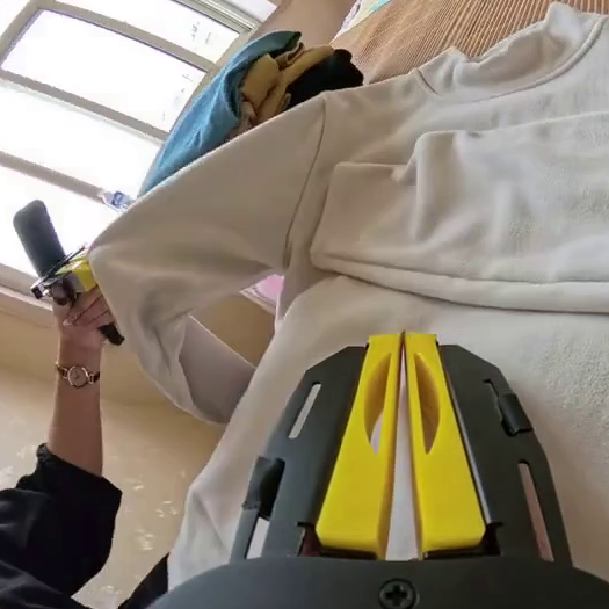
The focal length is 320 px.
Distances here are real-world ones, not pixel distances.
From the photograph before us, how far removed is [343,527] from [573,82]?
0.940ft

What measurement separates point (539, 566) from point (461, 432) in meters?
0.039

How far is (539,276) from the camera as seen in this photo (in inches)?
4.76

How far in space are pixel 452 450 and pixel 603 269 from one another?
4.09 inches

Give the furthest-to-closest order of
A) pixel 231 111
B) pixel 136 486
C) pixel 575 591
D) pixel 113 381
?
1. pixel 113 381
2. pixel 136 486
3. pixel 231 111
4. pixel 575 591

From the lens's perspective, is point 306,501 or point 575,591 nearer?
point 575,591

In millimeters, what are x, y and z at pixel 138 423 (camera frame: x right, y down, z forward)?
(-777, 498, 1356)

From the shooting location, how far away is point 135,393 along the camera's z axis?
1526mm

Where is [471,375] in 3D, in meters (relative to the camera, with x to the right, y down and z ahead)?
(0.049, 0.021, 0.086)

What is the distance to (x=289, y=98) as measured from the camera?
1.497 ft

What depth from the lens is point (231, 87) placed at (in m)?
0.401

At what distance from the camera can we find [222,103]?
1.301ft

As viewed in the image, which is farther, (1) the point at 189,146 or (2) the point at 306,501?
(1) the point at 189,146

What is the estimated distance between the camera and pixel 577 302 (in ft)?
0.336

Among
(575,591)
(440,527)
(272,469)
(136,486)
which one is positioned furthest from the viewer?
(136,486)

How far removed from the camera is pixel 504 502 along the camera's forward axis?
5.0 centimetres

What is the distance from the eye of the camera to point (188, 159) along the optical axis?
46.6 cm

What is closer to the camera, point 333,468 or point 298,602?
point 298,602

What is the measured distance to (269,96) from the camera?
43.7 centimetres

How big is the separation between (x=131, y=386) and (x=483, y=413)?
1.750m

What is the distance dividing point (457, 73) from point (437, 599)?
0.342 meters

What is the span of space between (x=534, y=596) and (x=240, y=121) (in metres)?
0.491

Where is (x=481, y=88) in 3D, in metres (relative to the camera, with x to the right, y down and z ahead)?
(0.134, -0.191, 0.218)
